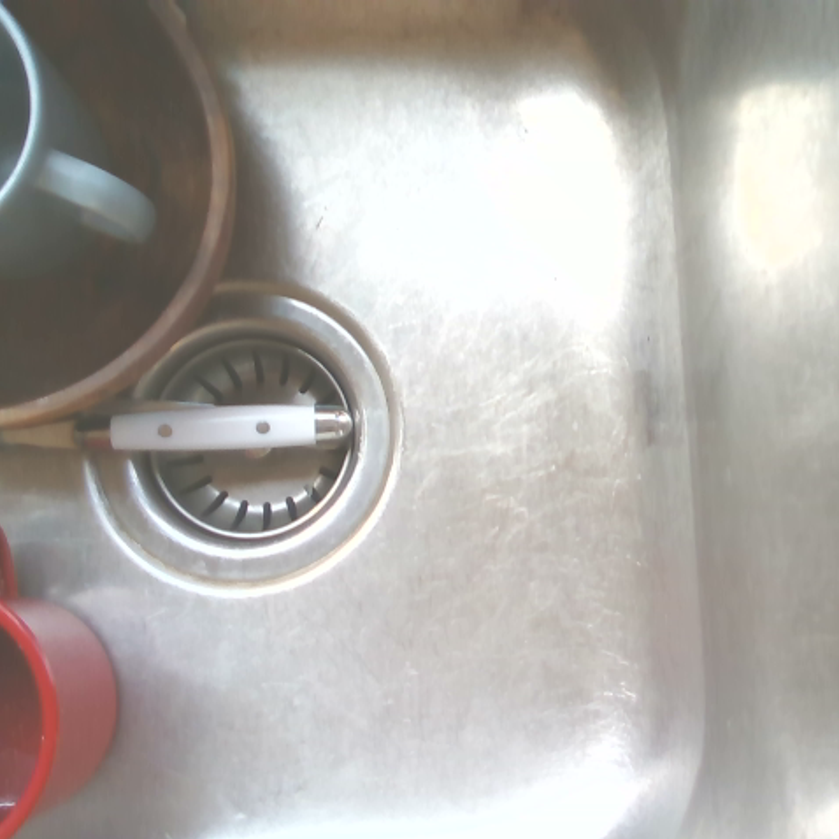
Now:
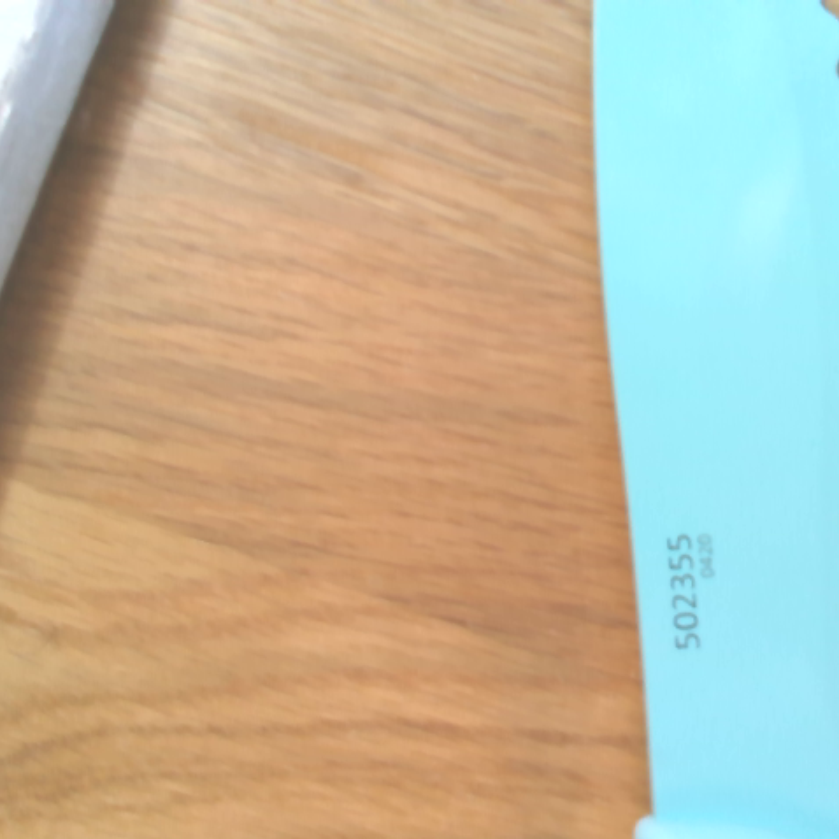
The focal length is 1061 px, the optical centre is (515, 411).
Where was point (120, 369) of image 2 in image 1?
out of view
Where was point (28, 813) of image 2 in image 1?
out of view
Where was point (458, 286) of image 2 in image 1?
out of view
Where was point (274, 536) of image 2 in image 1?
out of view
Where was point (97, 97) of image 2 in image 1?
out of view
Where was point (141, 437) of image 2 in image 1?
out of view
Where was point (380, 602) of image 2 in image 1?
out of view
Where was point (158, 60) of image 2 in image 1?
out of view
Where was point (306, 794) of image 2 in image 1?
out of view
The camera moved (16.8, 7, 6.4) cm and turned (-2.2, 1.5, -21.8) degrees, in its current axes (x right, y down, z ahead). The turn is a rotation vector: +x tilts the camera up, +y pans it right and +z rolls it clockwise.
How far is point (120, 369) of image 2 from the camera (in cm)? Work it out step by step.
Match in image 1: out of view, so can't triangulate
Estimated depth ~ 14.2 cm
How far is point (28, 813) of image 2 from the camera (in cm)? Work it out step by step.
Match in image 1: out of view, so can't triangulate
Estimated depth ~ 14.1 cm
